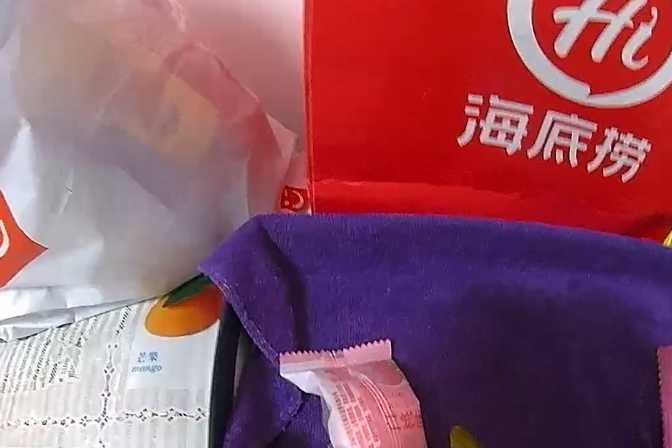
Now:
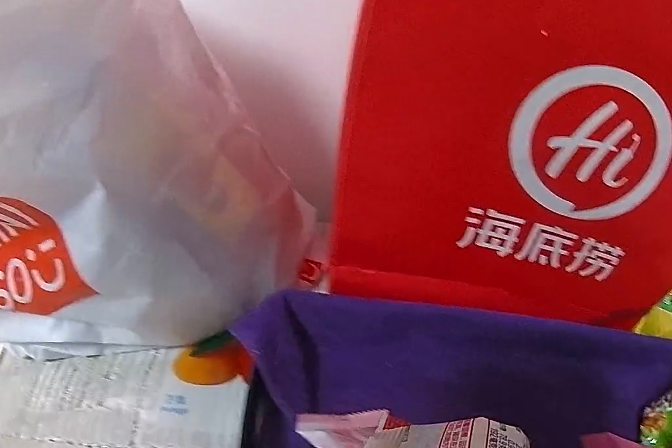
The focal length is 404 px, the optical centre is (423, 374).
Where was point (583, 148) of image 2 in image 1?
[594, 22]
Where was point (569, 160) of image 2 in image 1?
[579, 36]
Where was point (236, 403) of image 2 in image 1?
[214, 351]
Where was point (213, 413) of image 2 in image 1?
[189, 366]
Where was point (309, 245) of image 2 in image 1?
[289, 171]
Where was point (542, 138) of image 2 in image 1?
[545, 10]
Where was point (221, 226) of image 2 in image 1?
[176, 150]
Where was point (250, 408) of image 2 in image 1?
[226, 353]
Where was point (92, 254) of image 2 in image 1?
[30, 202]
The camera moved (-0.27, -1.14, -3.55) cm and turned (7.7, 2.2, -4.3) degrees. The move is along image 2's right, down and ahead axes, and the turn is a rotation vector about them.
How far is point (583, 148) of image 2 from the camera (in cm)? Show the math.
In image 1: (594, 22)
Lens distortion: too large to triangulate
Estimated depth: about 15.4 cm
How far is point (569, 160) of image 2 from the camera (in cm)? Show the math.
In image 1: (579, 36)
Lens distortion: too large to triangulate
Estimated depth: about 16.0 cm
